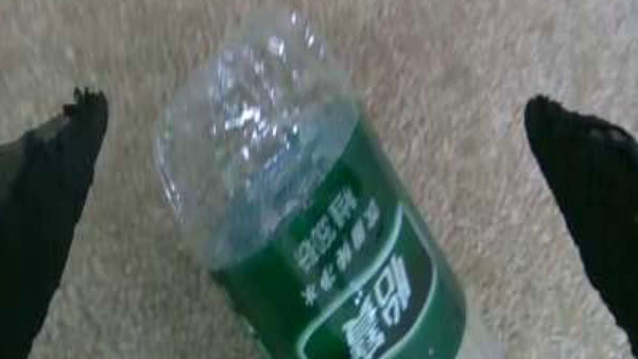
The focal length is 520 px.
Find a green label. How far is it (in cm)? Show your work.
Position in the image: (351, 300)
Edges: (266, 350), (433, 243)
Apparent span = √((433 − 266)² + (350 − 243)²) = 198 px
Physical span ≈ 5.3 cm
Distance from the camera = focal length × physical span ÷ apparent span = 520 × 5.3 ÷ 198 = 13.9 cm
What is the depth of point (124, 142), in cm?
18.2
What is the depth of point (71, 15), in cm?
18.1
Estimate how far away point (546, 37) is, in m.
0.241
